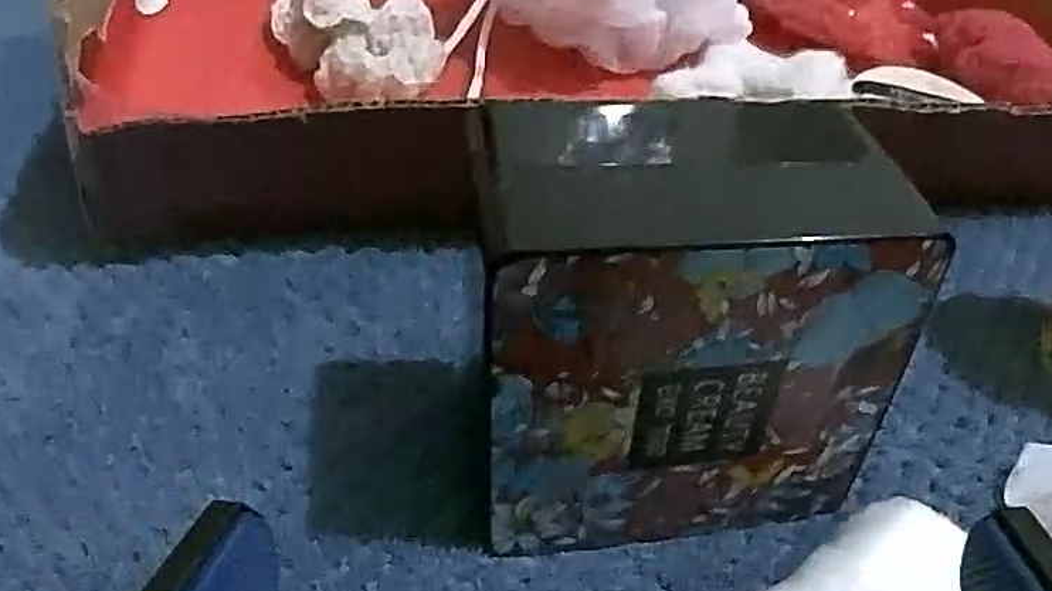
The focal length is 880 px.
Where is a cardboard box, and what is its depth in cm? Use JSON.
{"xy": [711, 282], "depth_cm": 11.3}
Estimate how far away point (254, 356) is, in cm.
16.9
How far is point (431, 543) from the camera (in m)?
0.140
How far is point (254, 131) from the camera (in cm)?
17.2
